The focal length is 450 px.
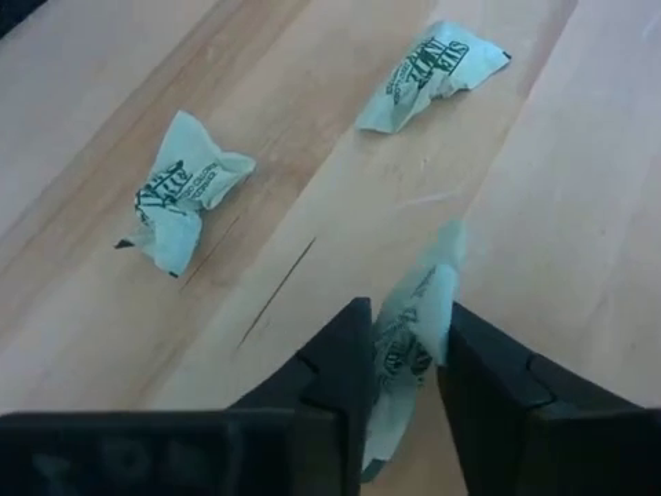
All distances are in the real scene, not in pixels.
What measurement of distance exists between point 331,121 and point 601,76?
0.092 meters

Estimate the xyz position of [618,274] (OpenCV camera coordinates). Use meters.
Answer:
(0.077, 0.007, 0.113)

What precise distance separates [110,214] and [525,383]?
0.124 m

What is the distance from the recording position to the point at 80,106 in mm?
160

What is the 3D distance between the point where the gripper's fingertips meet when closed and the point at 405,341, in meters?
0.015

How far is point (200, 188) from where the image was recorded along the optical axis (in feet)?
0.429

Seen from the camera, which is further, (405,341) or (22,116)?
(22,116)

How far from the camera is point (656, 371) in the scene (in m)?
0.102

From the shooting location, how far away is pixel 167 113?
155mm

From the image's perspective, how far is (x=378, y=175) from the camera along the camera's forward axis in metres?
0.135

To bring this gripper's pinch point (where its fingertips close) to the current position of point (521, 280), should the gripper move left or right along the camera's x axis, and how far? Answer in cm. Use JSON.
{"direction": "right", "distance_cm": 3.1}

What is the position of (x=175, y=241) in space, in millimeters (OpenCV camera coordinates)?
(-39, -2, 117)

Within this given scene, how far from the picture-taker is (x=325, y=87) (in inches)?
6.01

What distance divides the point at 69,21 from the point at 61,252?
10.3 cm

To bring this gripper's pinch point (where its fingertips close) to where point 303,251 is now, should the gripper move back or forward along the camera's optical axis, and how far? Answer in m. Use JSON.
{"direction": "forward", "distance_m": 0.019}

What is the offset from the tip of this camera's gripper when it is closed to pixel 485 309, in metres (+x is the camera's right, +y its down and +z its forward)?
(0.020, -0.002, 0.006)

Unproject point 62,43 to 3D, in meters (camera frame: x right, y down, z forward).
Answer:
(-0.100, -0.077, 0.176)

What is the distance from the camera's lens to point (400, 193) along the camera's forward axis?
132mm

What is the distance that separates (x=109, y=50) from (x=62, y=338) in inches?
4.27

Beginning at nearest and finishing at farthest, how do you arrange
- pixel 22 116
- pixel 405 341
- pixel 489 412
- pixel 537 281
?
pixel 489 412, pixel 405 341, pixel 537 281, pixel 22 116

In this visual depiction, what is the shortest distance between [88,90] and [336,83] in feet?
0.285

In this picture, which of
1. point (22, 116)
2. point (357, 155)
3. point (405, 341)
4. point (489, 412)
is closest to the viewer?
point (489, 412)

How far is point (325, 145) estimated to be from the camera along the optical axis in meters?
0.142

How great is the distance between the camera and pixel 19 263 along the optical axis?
0.444ft

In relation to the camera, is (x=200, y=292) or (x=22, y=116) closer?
(x=200, y=292)

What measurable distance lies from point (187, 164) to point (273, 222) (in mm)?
30

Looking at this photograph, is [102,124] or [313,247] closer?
[313,247]
